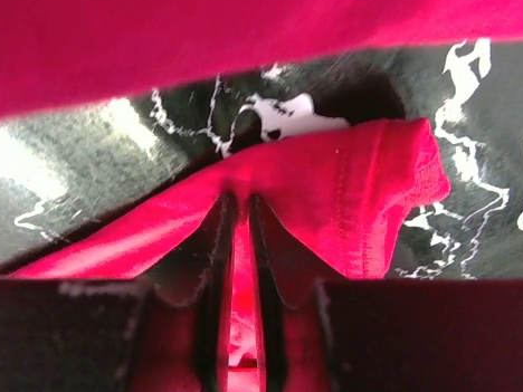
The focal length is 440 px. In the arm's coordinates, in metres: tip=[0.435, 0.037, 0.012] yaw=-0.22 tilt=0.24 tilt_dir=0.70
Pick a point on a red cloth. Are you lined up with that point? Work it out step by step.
Red cloth: at (342, 189)
Where the gripper would land: (240, 205)
Error right in the image ≈ 0.028 m
Error up in the image ≈ 0.020 m
Image right, in the arm's axes = (cos(yaw), sin(yaw)) = (cos(-0.22), sin(-0.22)) = (0.976, -0.218)
Image up, in the arm's axes = (-sin(yaw), cos(yaw)) = (0.218, 0.976)
Move = error right · image right + error up · image up = 0.028 · (0.976, -0.218) + 0.020 · (0.218, 0.976) = (0.032, 0.013) m
Goal = tip + move = (0.435, 0.037) + (0.032, 0.013) = (0.467, 0.050) m
Distance to move = √(0.032² + 0.013²) = 0.035 m
Lined up (within 0.02 m)? 0.035 ≥ 0.02, so no
